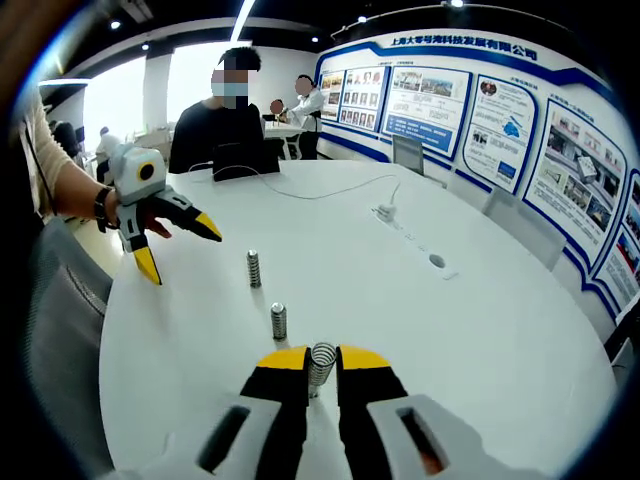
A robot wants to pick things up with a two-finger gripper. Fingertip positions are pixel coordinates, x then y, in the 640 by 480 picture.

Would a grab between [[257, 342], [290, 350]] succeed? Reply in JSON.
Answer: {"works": false, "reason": "misses"}

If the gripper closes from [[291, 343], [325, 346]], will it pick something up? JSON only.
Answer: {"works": false, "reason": "misses"}

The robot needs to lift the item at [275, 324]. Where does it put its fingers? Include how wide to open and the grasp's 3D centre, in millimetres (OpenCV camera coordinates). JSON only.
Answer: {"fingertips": [[264, 321], [295, 327]], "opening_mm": 34, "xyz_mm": [-46, 80, 206]}

